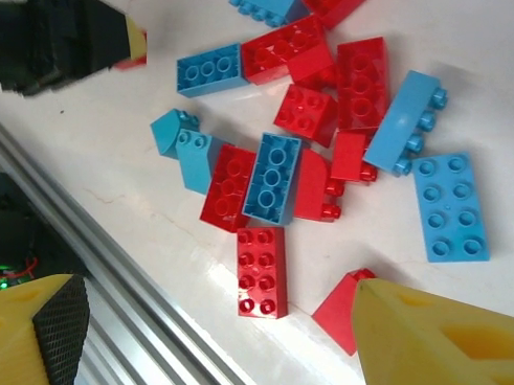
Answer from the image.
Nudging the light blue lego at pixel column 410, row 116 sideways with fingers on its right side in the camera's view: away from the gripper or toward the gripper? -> toward the gripper
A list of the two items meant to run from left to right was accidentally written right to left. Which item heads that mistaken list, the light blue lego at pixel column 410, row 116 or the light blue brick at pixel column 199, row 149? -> the light blue lego
